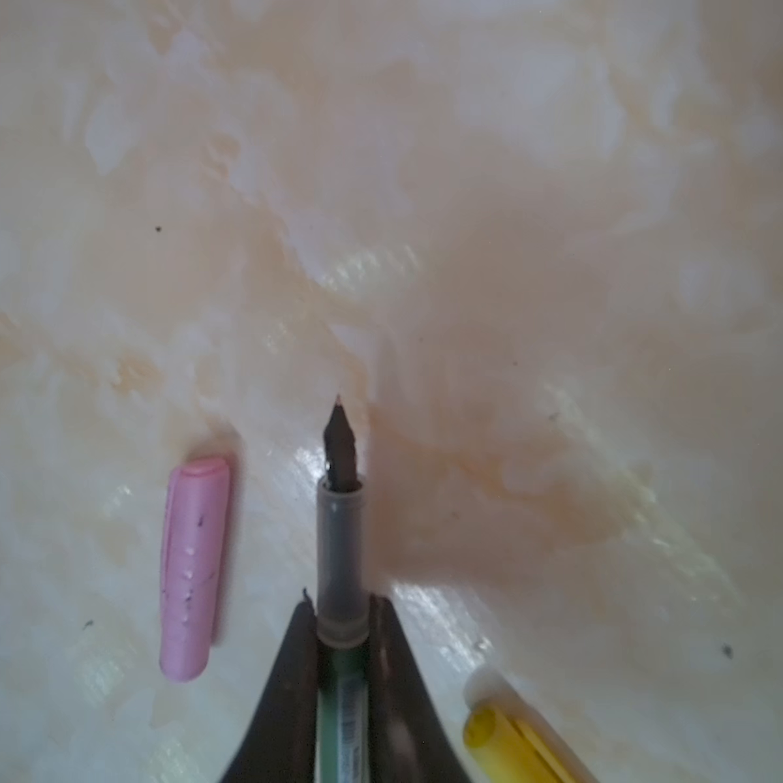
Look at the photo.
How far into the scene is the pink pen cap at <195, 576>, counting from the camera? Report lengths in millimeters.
109

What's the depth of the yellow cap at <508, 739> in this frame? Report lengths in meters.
0.097

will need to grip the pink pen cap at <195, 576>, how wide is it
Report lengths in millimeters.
17

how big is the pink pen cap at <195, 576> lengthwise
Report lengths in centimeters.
5.9

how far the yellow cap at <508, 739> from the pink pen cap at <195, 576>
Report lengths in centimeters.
8.0

